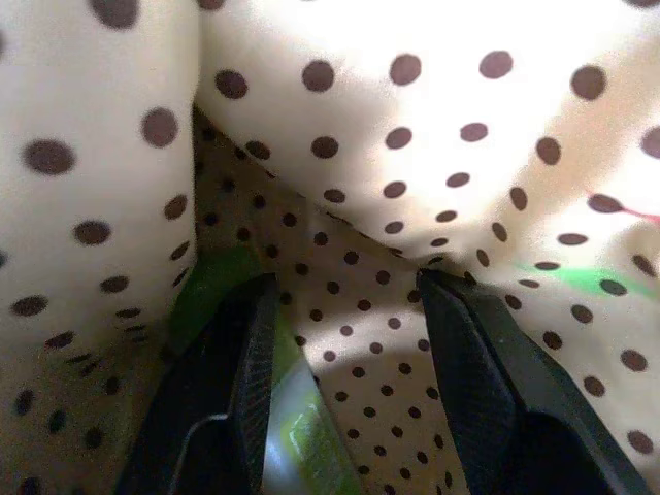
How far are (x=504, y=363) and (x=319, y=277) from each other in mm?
57

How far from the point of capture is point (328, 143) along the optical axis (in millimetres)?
64

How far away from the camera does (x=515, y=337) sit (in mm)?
70

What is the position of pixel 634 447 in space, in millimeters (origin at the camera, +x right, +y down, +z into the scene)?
(56, 36, 73)

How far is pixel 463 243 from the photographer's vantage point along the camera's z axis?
0.09 m

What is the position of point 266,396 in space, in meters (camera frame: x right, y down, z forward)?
(-0.012, 0.030, 0.081)

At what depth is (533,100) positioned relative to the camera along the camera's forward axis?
0.204 ft

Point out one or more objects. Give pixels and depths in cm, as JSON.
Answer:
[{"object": "green marker", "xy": [294, 432], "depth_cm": 10.5}]

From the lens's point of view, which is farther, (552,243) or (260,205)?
(260,205)

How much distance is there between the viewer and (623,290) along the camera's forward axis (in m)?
0.07

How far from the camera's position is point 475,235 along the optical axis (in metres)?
0.09

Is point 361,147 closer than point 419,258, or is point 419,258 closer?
point 361,147

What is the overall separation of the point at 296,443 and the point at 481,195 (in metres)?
0.08

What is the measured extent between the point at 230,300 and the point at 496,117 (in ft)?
0.19

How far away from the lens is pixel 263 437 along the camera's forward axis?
0.248 feet

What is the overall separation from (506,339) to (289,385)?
2.36 inches

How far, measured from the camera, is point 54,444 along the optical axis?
0.08m
